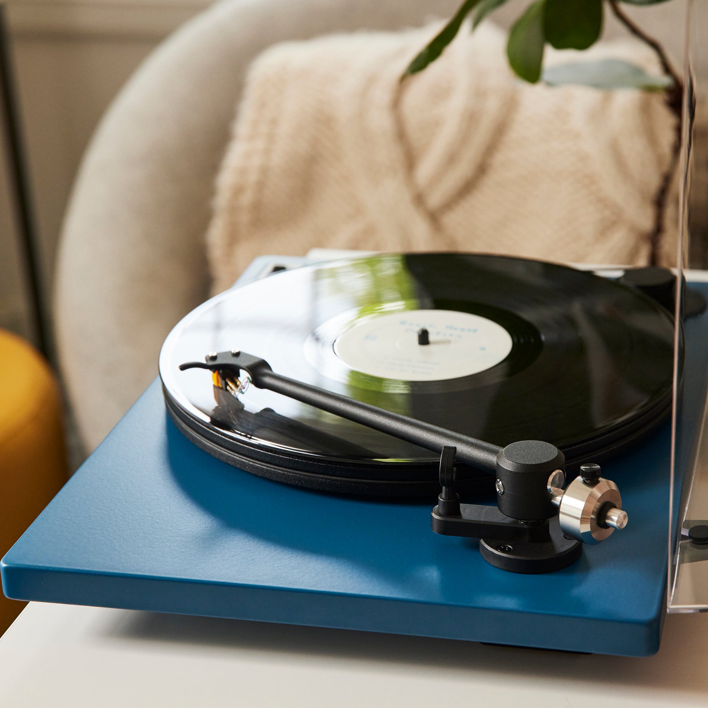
In the real world, how long is the black vinyl record at <444, 381>?
11.9 in
